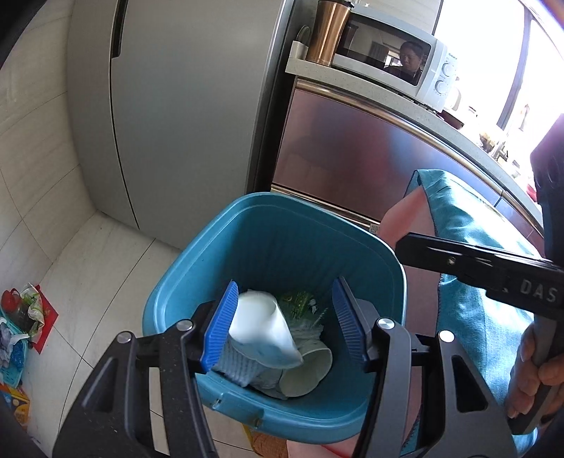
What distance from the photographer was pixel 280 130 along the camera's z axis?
54.6cm

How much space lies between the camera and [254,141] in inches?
19.01

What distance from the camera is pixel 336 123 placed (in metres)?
0.485

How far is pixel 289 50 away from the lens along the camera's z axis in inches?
15.15

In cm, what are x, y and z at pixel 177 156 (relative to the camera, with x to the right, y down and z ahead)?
(-30.9, -20.4, 54.8)

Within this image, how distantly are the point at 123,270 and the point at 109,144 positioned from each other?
0.549 metres

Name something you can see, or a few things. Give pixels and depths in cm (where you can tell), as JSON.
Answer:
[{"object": "wrapper", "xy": [299, 303], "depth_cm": 28.9}, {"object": "microwave", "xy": [395, 60], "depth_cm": 45.3}, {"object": "steel cabinet", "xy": [352, 158], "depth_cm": 53.9}, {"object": "blurred white paper cup", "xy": [261, 327]}, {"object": "blue bin", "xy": [268, 226], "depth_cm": 24.4}, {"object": "grey fridge", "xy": [183, 105], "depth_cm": 43.6}]

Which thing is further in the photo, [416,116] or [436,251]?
[416,116]

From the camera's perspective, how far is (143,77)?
38.4 cm

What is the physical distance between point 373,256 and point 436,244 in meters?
0.115

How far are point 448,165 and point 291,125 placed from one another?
44.7 centimetres

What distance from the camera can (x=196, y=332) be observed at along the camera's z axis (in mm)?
74

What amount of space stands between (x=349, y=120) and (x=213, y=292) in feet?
1.572

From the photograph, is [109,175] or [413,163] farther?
[109,175]

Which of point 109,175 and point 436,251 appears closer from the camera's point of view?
point 436,251

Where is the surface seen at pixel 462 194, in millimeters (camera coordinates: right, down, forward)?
(287, -53, 260)

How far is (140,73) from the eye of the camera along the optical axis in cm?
37.7

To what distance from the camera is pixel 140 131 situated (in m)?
0.510
